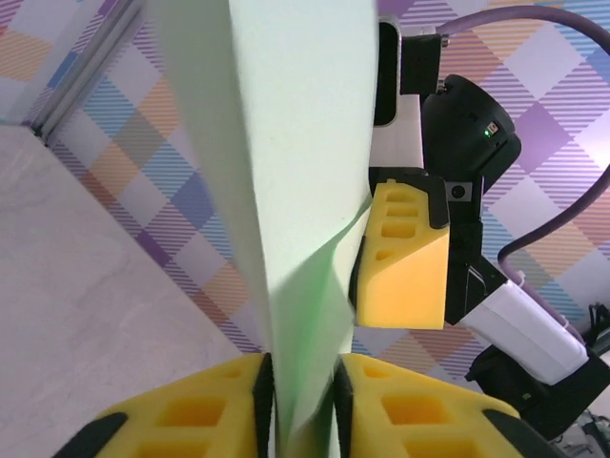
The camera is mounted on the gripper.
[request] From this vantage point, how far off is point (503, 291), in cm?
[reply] 29.6 centimetres.
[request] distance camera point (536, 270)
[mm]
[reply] 673 millimetres.
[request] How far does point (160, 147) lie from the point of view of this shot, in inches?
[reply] 30.2 inches.
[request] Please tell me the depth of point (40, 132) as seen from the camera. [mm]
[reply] 774 millimetres.
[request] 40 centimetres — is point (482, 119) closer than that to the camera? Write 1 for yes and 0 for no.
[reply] 1
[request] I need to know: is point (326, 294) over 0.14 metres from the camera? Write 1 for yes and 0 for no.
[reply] 0
